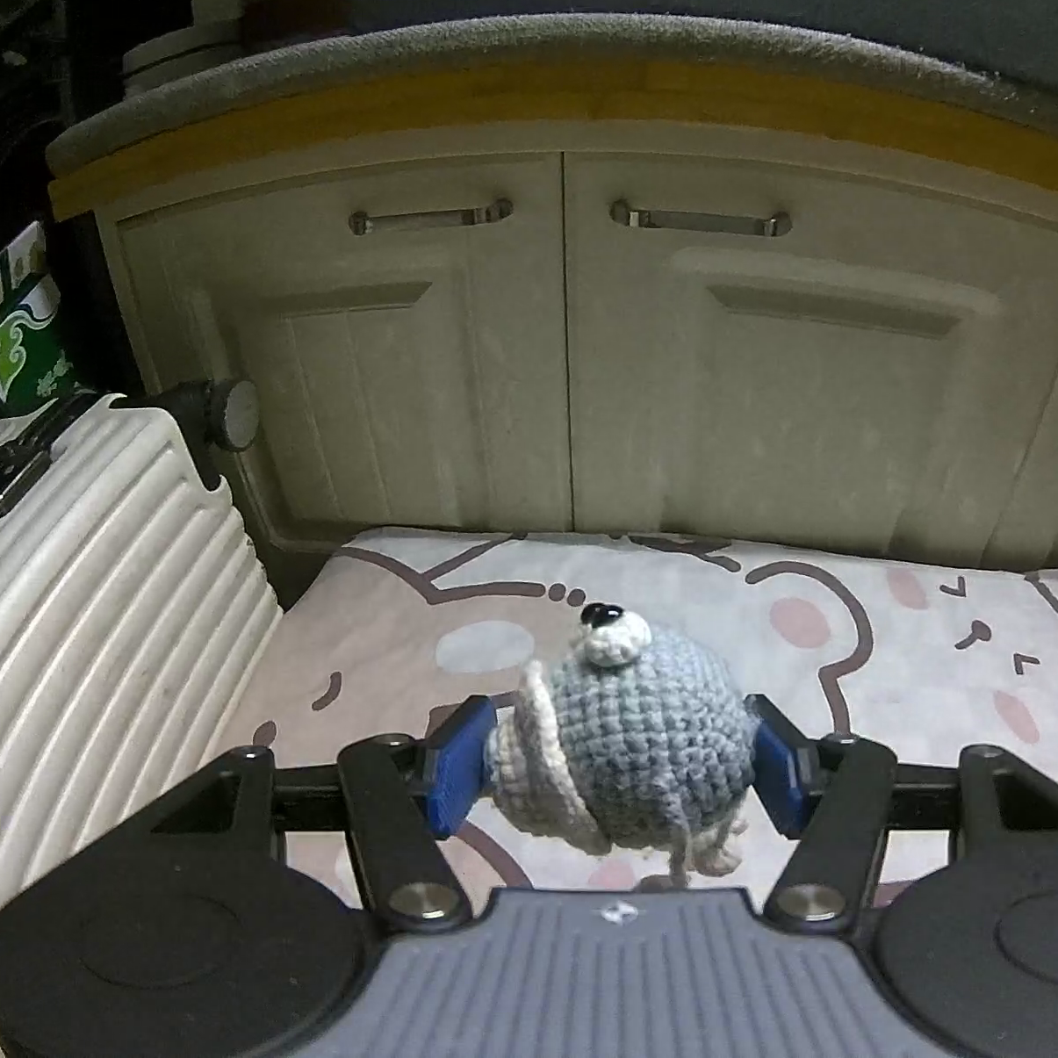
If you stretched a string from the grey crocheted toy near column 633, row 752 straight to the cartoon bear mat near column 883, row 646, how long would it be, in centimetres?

36.2 centimetres

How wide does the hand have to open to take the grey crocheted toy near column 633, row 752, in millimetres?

49 millimetres

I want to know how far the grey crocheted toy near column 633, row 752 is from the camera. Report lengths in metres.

0.114 metres

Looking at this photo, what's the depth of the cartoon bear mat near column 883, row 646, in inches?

16.8 inches

